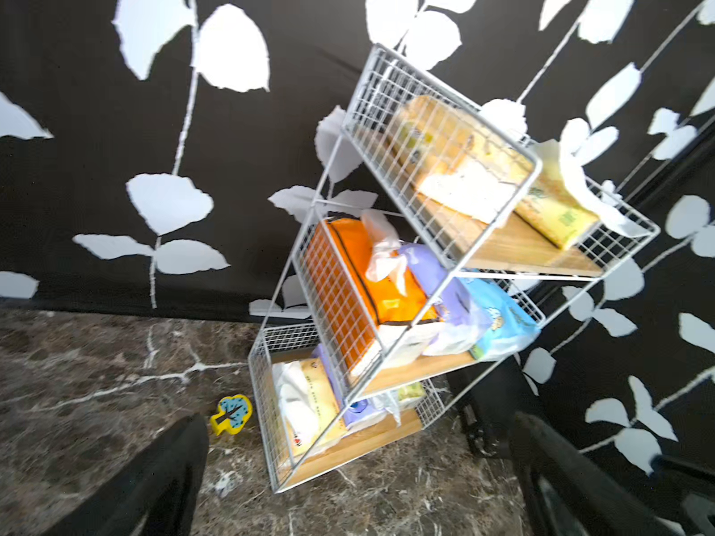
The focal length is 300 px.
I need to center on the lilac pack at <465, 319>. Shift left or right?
right

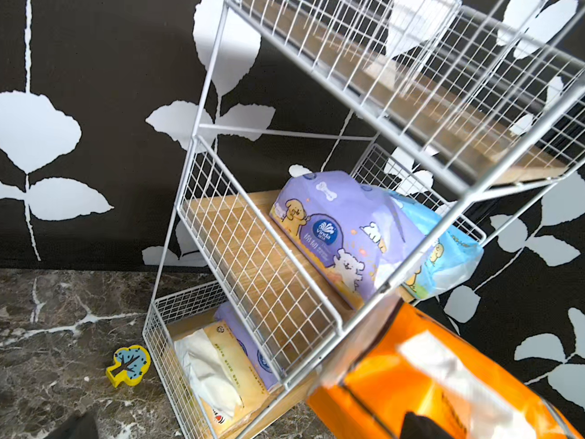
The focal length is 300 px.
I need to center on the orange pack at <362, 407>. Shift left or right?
right

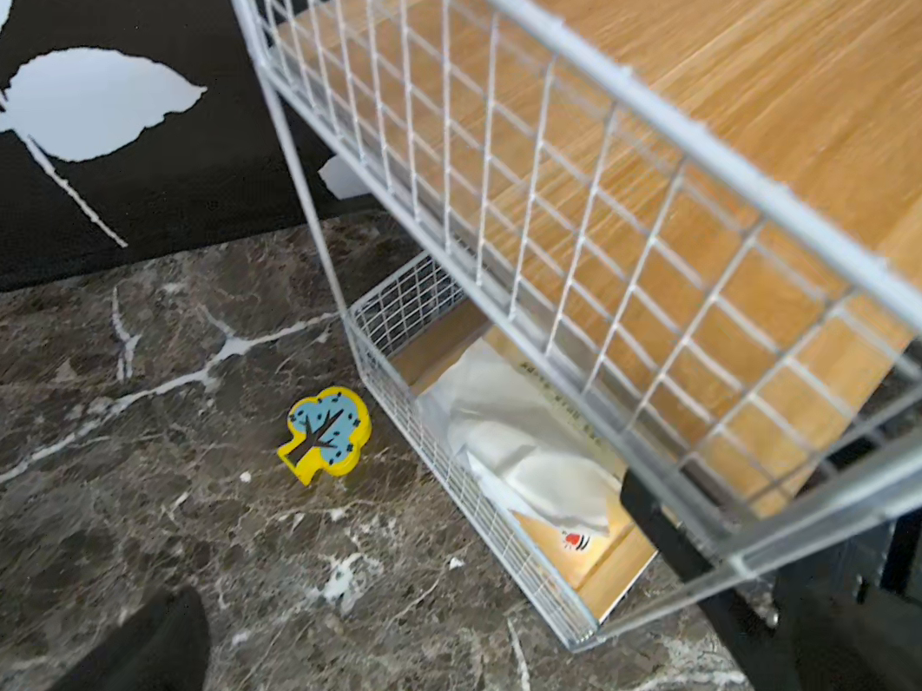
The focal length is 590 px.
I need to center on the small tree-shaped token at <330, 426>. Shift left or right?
left

